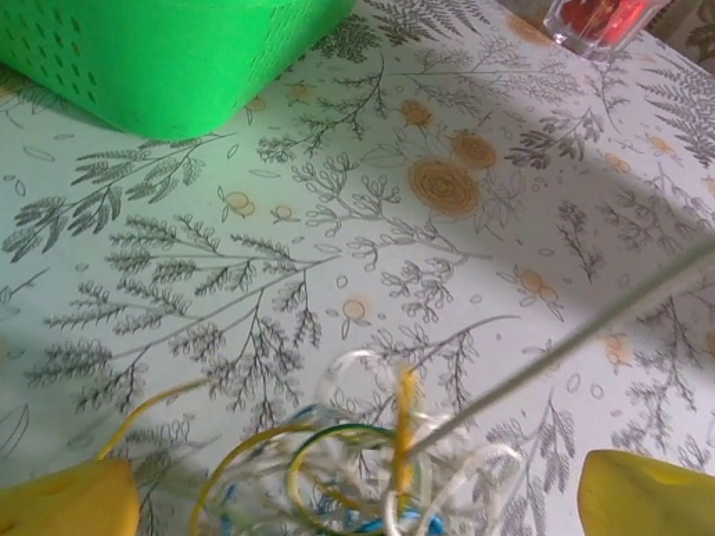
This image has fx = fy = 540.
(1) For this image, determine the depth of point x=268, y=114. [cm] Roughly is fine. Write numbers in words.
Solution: Twenty-seven centimetres.
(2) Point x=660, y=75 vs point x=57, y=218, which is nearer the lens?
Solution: Point x=57, y=218.
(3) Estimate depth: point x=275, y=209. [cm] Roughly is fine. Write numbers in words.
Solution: Twenty-four centimetres.
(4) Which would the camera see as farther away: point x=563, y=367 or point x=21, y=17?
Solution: Point x=563, y=367.
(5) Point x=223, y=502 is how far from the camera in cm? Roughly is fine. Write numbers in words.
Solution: Sixteen centimetres.
